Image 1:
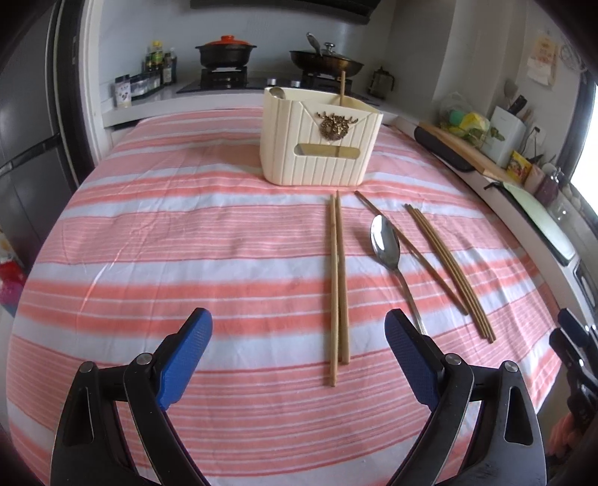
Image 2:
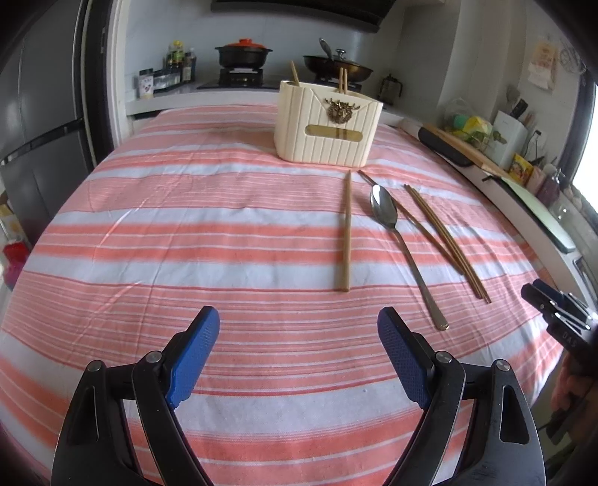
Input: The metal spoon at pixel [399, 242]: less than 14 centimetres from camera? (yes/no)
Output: No.
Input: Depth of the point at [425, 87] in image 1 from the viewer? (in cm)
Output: 73.7 centimetres.
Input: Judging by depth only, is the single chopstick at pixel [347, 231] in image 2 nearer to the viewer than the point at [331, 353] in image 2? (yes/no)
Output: No.
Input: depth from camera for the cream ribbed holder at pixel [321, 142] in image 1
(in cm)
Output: 28.2 centimetres.
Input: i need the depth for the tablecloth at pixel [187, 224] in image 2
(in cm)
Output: 21.9 centimetres.
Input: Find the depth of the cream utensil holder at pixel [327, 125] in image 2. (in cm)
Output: 31.7 centimetres.
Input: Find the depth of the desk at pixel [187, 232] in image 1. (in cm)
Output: 23.3 centimetres.
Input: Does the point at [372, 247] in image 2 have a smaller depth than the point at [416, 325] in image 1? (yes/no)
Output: No.
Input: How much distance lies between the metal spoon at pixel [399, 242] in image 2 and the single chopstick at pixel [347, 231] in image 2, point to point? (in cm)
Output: 6.7 centimetres.
